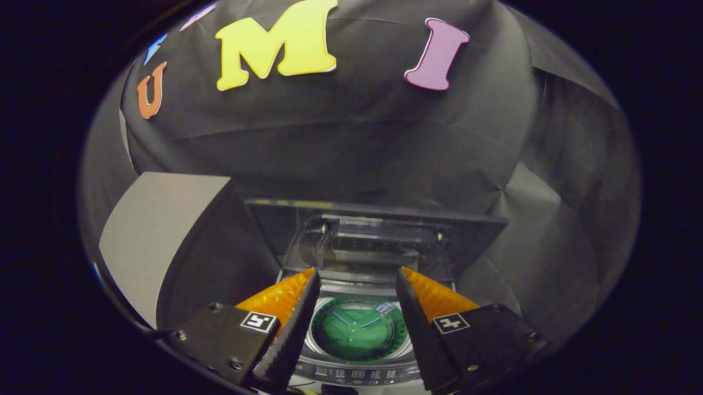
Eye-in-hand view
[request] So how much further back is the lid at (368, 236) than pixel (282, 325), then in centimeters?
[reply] Something like 16.0 centimetres.
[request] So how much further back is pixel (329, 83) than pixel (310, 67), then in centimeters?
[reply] Something like 5.5 centimetres.
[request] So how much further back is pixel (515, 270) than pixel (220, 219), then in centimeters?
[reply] Something like 15.6 centimetres.
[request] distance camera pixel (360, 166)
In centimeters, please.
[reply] 66.2 centimetres from the camera.
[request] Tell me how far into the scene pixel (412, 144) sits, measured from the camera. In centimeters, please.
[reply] Estimated at 58.2 centimetres.
